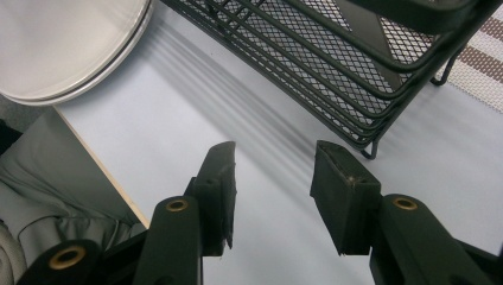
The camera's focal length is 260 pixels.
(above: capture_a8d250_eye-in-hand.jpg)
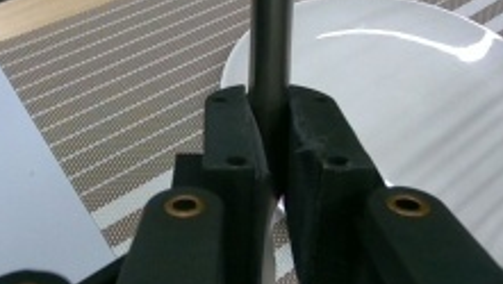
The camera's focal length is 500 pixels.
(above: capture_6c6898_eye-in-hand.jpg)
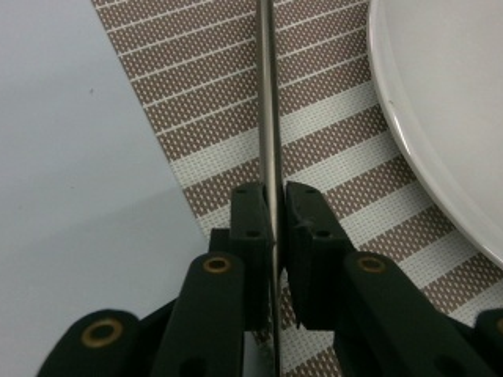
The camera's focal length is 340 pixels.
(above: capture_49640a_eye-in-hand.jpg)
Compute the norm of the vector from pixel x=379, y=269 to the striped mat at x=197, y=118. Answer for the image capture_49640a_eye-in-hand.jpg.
8.8 cm
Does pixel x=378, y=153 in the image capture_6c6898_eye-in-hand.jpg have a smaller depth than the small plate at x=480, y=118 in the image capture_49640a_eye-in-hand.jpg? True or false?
false
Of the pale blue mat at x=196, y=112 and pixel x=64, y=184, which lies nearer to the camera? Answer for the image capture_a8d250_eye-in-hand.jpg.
the pale blue mat at x=196, y=112
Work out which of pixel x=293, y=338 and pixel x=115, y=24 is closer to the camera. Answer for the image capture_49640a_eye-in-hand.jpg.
pixel x=293, y=338
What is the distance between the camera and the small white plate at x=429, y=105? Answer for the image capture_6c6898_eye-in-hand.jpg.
29.9 cm
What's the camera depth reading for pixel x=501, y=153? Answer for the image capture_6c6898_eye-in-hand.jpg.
28.1 cm
